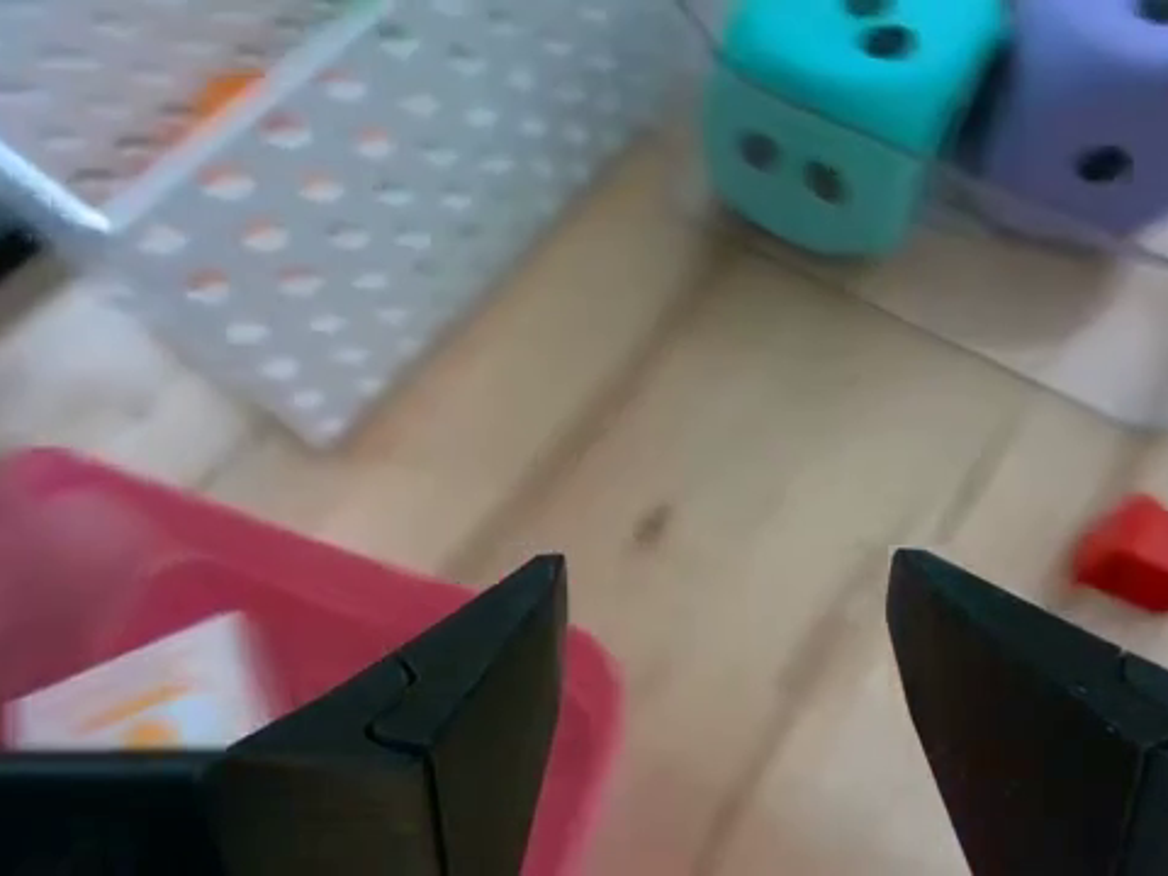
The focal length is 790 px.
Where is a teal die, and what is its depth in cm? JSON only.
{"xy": [845, 74], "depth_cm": 24.0}
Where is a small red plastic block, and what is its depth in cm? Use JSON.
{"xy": [1154, 556], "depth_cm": 22.6}
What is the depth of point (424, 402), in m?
0.29
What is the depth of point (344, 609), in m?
0.25
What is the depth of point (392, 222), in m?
0.24
